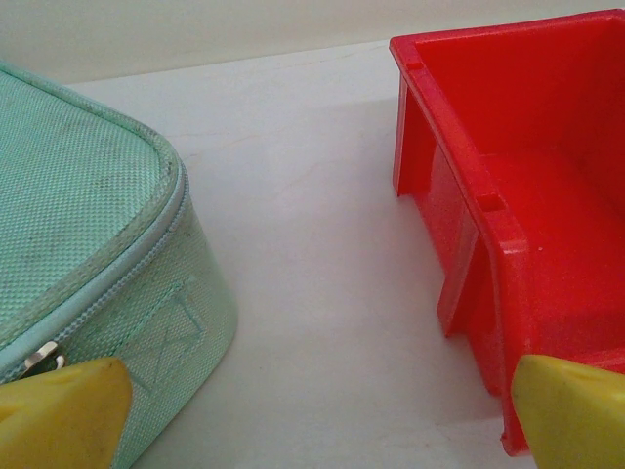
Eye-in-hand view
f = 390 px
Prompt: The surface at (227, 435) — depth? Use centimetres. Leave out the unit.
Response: 15.1

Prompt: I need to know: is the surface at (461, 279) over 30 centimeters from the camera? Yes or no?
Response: No.

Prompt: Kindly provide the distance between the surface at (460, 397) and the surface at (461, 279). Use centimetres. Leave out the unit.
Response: 5.0

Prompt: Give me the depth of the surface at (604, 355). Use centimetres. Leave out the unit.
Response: 11.5

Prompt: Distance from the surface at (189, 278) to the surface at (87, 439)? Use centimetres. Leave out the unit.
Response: 6.4

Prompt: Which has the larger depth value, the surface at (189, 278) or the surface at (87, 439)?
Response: surface at (189, 278)

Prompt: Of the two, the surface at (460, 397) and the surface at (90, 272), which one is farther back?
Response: surface at (460, 397)

